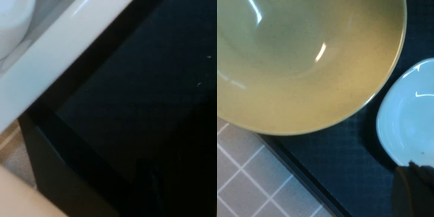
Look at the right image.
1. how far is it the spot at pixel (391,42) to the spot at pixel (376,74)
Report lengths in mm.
30 mm
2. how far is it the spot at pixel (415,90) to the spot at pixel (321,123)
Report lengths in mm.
133 mm
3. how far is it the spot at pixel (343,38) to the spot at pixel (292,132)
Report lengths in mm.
122 mm
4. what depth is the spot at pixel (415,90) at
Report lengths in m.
0.323 m
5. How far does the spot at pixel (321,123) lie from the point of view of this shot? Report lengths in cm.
24.5 cm
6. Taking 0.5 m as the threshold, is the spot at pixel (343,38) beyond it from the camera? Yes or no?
No
